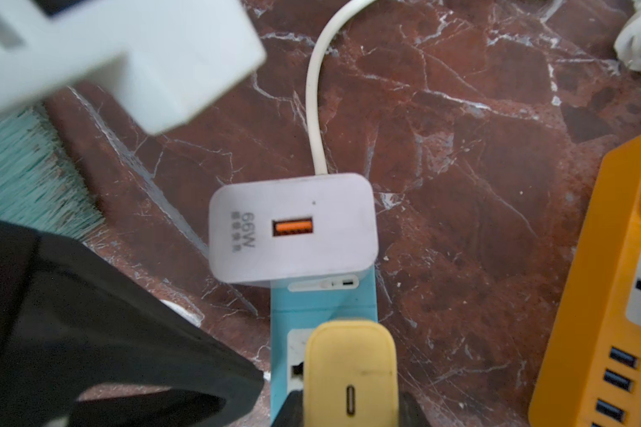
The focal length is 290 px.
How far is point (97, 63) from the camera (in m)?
0.048
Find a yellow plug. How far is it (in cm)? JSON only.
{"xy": [350, 357], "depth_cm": 8.5}
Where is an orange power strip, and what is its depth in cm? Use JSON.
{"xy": [622, 403], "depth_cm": 12.0}
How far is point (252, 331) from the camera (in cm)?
16.1
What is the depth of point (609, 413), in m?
0.121
